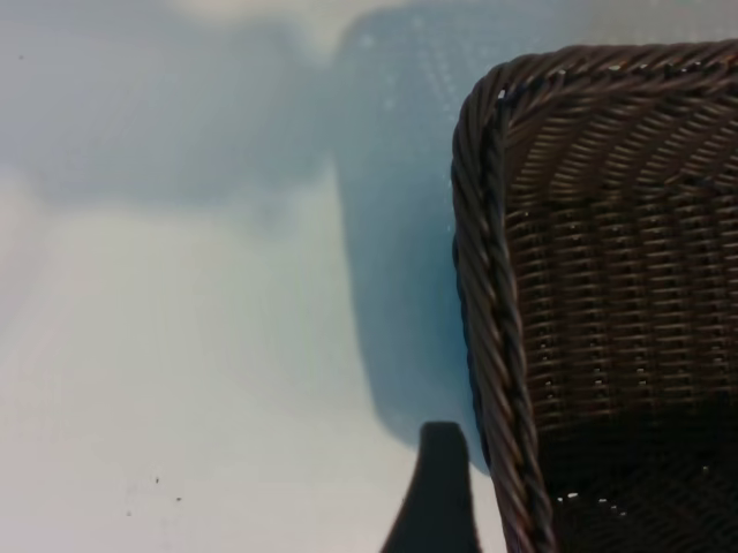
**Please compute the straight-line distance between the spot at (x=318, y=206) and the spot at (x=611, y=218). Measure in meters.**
Best guess: 0.14 metres.

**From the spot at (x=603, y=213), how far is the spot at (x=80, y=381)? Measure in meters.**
About 0.25 metres.

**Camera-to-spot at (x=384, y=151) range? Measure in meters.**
Somewhere near 0.29 metres.

